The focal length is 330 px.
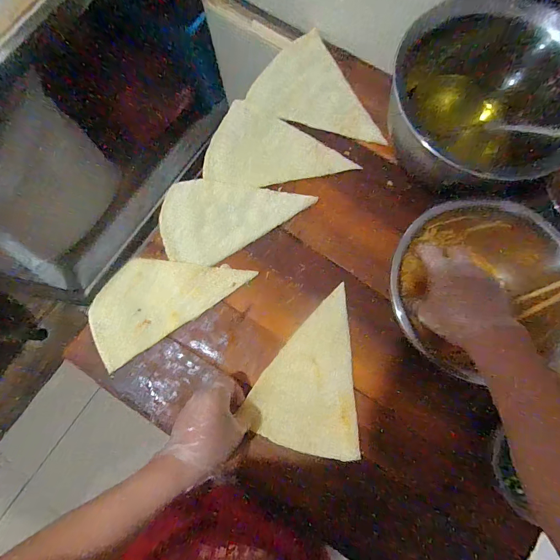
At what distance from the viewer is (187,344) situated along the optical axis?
501 millimetres

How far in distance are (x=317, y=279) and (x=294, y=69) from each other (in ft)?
1.211

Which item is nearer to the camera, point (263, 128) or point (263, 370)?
point (263, 370)

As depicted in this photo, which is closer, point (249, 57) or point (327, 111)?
point (327, 111)

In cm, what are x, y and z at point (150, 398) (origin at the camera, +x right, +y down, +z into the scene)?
(-18.7, 17.2, 48.2)

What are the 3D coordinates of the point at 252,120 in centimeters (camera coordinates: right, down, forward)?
(-4.6, -26.9, 56.4)

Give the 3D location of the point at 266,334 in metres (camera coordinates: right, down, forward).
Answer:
(-0.021, 0.084, 0.512)

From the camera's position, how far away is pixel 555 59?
0.430m

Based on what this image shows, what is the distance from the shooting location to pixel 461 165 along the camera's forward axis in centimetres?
51.0

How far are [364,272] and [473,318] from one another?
16.2 centimetres

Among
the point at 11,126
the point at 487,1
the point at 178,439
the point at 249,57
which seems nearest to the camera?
the point at 178,439

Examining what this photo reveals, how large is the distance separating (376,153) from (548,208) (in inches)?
10.02

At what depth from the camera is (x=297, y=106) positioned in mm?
569

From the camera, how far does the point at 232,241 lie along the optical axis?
0.532m

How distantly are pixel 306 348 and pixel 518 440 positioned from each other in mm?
277

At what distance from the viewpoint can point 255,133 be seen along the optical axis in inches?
21.93

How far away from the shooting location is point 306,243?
531mm

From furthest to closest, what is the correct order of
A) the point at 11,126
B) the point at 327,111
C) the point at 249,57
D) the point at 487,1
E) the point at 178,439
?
the point at 249,57 → the point at 11,126 → the point at 327,111 → the point at 487,1 → the point at 178,439

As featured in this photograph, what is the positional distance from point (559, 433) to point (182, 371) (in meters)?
0.469

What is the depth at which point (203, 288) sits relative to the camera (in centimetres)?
51.4

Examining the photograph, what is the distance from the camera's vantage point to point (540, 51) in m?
0.437

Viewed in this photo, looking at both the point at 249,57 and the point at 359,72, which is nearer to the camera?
the point at 359,72

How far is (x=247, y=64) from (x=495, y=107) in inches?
21.72
